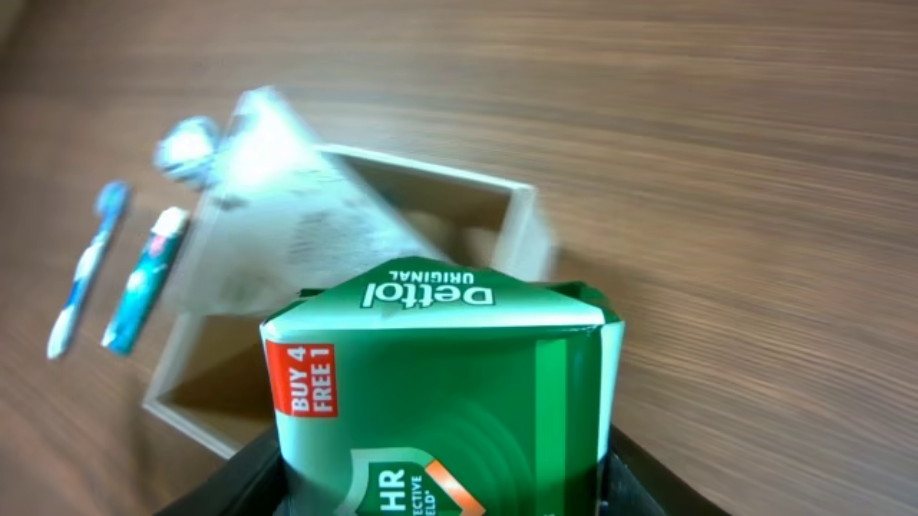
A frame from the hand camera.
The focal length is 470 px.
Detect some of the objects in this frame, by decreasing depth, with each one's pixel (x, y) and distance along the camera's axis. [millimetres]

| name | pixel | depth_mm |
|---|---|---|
| blue white toothbrush | [111, 202] | 494 |
| white cardboard box | [210, 381] | 302 |
| crumpled silver ball | [187, 154] | 215 |
| white plastic packet | [283, 215] | 166 |

